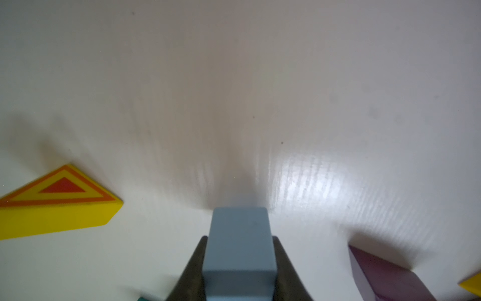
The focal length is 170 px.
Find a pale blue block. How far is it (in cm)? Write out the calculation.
Pixel: (239, 268)
Endpoints: (205, 254), (274, 254)
Apparent span = 274 - 205 = 69 px
Real span: about 2.9 cm
Depth = focal length * real span / apparent span = 170 * 2.9 / 69 = 7.1 cm
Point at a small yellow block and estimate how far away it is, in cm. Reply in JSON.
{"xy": [62, 202], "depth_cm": 8.8}
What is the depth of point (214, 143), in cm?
9.2
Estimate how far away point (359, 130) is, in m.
0.09
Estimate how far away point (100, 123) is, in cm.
9.1
